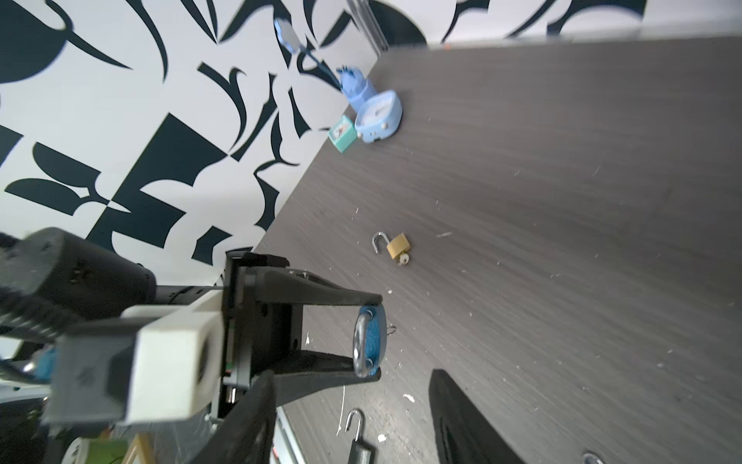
<question>Answer with one object name: which is farther from the gripper's fingertips, the blue padlock located at (369, 334) or the black padlock located at (367, 450)?</question>
<answer>The black padlock</answer>
<question>Does steering the gripper right carry it toward the brass padlock located at (398, 247)? Return a boolean.</question>
<answer>True</answer>
<question>Is the brass padlock located at (398, 247) supposed to come closer to the camera or go farther from the camera to get to the blue padlock located at (369, 334)?</question>
<answer>Closer</answer>
<question>To get to the blue padlock located at (369, 334), does the brass padlock located at (398, 247) need to travel up or down in the frame?</question>
<answer>Down</answer>
